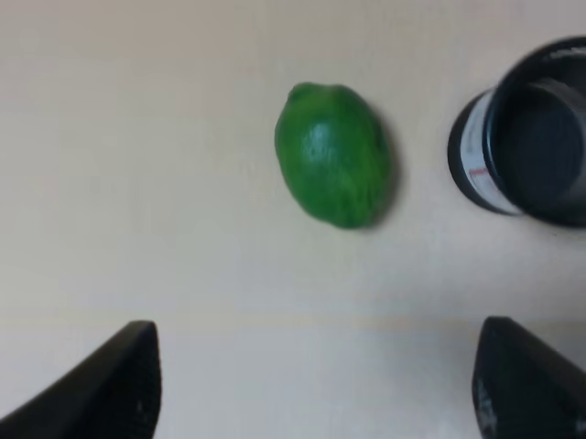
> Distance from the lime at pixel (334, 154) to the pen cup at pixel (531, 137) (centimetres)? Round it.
9 cm
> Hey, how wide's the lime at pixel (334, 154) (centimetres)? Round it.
6 cm
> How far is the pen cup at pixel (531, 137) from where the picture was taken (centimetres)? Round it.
24 cm
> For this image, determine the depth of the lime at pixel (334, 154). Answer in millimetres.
272 mm
